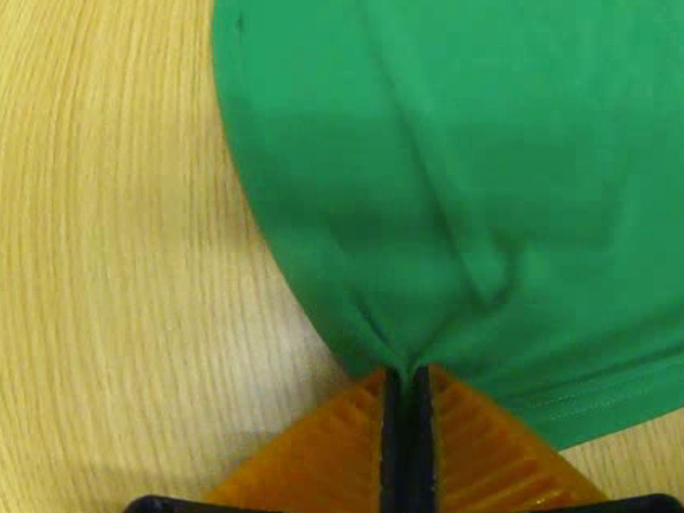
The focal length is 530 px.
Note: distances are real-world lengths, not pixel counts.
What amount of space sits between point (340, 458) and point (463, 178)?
0.11 m

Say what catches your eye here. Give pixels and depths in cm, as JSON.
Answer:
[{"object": "light wooden table", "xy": [0, 146], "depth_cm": 17.5}, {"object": "green short-sleeved polo shirt", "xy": [502, 97], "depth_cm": 18.1}]

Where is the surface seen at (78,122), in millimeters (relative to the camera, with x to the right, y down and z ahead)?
(-106, -54, 179)

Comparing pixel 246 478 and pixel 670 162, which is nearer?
pixel 246 478

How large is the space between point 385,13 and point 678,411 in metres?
0.21

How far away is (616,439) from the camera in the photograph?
5.77 inches

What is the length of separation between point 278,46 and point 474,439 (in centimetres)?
17.1

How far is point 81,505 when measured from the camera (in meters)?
0.14

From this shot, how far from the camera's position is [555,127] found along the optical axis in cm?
17.7

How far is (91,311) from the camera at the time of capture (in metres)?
0.16

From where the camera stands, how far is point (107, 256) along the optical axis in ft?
0.54

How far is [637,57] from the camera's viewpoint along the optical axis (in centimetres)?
18.9

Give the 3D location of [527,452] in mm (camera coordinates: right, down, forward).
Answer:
(37, 49, 99)

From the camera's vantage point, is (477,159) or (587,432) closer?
(587,432)

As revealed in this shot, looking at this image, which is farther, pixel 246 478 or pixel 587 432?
pixel 587 432

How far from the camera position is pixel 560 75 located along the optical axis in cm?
18.4

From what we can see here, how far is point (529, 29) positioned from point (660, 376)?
169 mm

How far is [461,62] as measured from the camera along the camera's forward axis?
0.609 ft
